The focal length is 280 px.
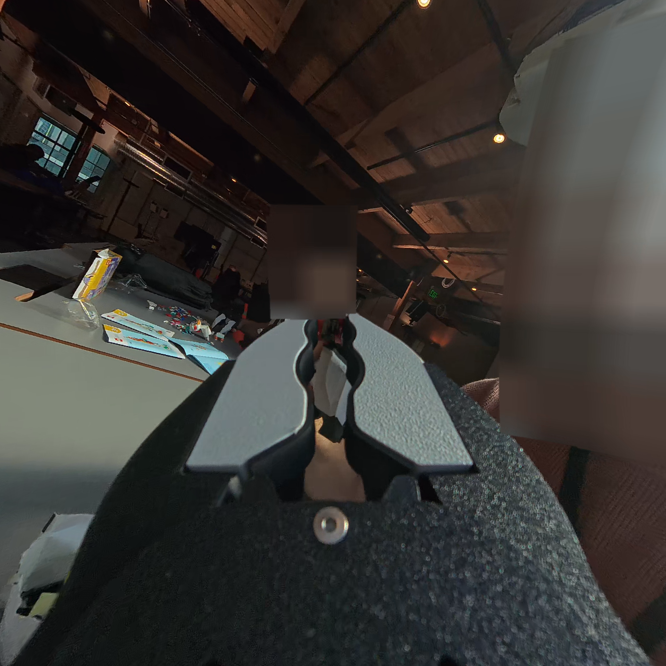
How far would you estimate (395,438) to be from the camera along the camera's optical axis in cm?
6.9

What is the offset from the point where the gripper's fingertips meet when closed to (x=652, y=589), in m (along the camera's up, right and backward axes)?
(-0.207, 0.248, -0.072)

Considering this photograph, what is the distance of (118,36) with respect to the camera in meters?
3.456

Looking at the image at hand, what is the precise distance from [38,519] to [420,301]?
13.146 feet

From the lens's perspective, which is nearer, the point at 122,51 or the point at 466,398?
the point at 466,398

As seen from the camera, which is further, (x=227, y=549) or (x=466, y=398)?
(x=466, y=398)

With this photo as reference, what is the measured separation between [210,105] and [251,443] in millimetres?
5503

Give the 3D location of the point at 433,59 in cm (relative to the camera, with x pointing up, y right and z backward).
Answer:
(239.5, 87.9, -244.7)

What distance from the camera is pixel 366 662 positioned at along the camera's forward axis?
0.120 feet

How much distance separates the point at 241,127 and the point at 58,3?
2.136 meters

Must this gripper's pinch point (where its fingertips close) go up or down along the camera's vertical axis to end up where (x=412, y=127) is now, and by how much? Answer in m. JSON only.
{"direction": "up", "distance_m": 2.377}

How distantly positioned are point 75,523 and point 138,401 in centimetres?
33.9

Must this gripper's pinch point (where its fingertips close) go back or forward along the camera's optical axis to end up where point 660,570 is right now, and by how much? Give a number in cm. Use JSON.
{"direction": "forward", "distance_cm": 7.4}

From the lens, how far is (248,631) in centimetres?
3.9

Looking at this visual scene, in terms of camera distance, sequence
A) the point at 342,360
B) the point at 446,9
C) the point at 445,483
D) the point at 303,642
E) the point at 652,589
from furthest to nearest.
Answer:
the point at 446,9 → the point at 652,589 → the point at 342,360 → the point at 445,483 → the point at 303,642

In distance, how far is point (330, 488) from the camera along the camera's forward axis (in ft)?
1.348

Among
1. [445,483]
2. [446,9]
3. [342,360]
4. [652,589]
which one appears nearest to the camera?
[445,483]

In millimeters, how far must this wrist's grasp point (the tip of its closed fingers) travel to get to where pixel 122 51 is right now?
5553

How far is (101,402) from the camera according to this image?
0.432m

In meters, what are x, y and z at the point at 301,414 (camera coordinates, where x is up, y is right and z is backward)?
(-0.022, -0.009, -0.075)

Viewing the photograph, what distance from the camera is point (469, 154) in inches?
126.50

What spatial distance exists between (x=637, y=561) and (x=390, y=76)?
3.759 meters

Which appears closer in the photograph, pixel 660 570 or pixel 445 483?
pixel 445 483

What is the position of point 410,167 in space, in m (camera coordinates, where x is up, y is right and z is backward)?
(2.337, 1.101, -3.951)

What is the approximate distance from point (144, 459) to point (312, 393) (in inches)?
4.40

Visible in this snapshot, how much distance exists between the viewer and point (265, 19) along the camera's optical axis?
9.418 ft

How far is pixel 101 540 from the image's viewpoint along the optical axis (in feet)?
0.169
